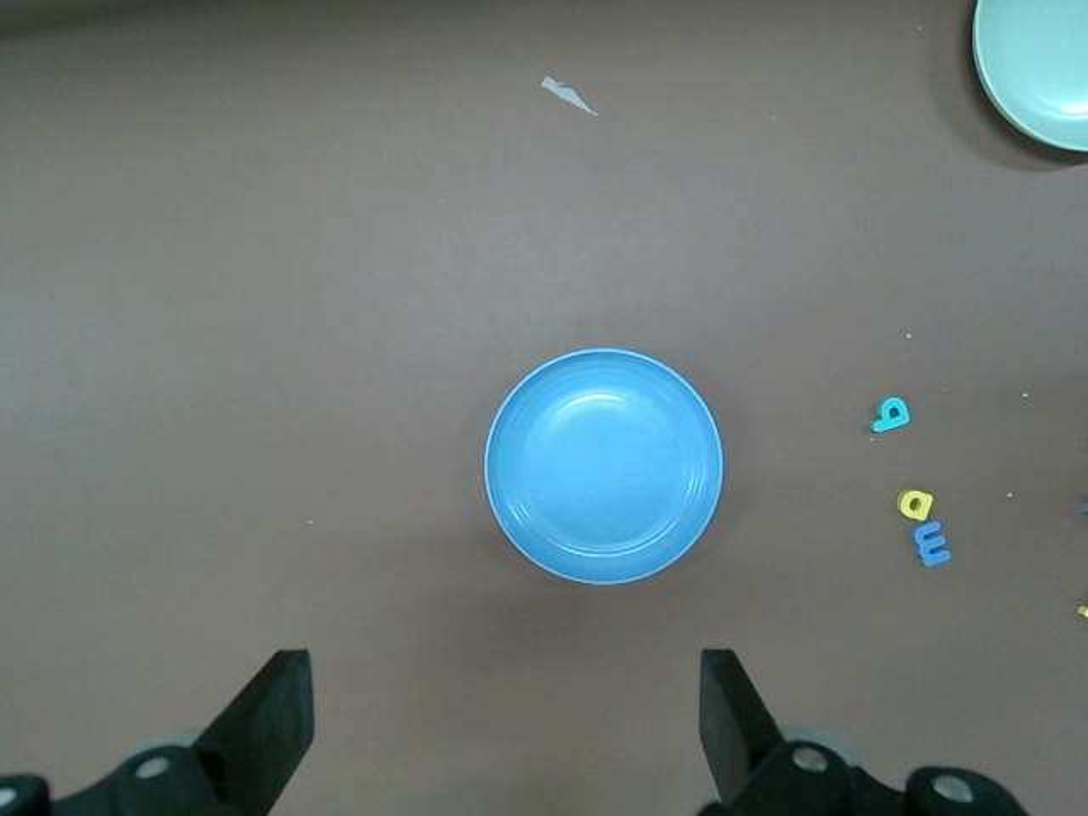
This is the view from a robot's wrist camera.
Tell me the width of the blue plate @ (602,459) in the real world.
=> 19.8 centimeters
